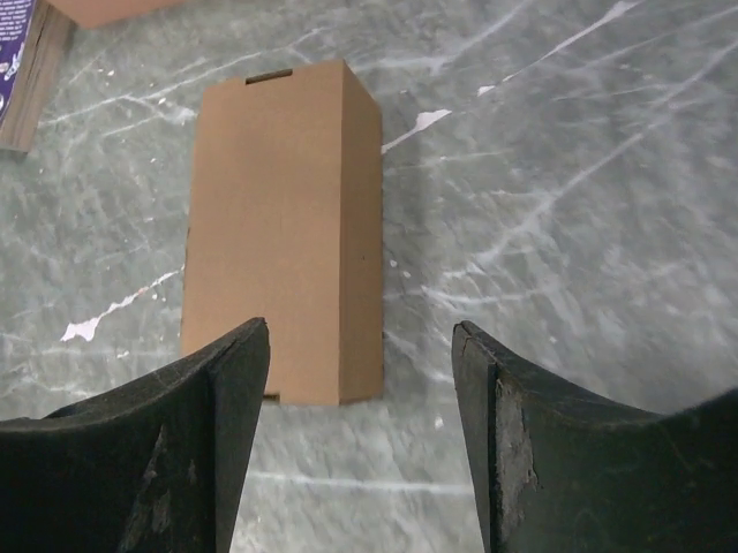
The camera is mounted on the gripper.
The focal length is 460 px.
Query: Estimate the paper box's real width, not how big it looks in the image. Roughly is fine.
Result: 109 millimeters
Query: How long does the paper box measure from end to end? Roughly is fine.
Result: 178 millimeters
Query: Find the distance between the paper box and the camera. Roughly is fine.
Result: 235 millimeters
